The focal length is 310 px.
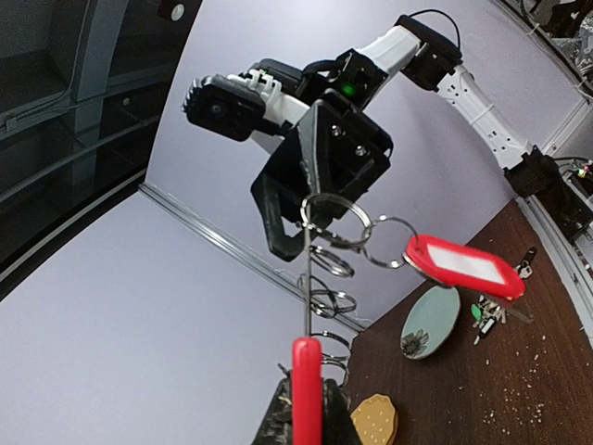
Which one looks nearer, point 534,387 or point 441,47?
point 534,387

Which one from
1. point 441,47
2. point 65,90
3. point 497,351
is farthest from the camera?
point 65,90

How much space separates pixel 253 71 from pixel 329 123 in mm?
73

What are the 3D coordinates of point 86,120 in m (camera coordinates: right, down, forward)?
(-1.839, -0.936, 2.063)

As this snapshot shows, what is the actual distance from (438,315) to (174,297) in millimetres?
708

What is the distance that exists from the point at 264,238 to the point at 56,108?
215.1 centimetres

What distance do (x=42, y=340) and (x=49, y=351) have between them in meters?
0.04

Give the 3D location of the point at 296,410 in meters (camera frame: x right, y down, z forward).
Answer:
(-0.002, 0.041, 0.063)

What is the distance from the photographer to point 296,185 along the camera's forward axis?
9.26 inches

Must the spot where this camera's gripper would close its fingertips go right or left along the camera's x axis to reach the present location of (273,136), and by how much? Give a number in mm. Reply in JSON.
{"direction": "left", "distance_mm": 25}

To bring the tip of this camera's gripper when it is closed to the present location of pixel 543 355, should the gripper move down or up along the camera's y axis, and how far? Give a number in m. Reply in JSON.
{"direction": "down", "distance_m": 0.133}

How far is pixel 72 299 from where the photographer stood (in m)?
0.65

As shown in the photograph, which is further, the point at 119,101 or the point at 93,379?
the point at 119,101

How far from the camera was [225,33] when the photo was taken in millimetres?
671

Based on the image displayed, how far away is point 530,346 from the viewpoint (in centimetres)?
38.2

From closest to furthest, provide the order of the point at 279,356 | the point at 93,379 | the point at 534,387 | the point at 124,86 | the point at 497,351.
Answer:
1. the point at 534,387
2. the point at 497,351
3. the point at 93,379
4. the point at 279,356
5. the point at 124,86

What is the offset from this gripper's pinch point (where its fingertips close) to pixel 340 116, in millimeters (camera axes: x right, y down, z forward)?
(22, -129, 104)

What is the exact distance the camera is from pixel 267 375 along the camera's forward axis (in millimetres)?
811

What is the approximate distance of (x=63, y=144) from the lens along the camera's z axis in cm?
208.0

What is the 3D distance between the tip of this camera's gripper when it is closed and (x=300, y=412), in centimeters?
3.3

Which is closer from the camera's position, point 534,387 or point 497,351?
point 534,387

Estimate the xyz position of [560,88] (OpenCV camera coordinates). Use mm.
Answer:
(595, -335, 508)

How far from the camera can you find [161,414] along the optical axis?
59.6 centimetres

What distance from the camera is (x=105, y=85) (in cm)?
202.2

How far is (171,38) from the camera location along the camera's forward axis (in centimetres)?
276.1

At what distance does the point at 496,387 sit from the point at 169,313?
2.601 feet

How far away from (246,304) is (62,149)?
2.47m
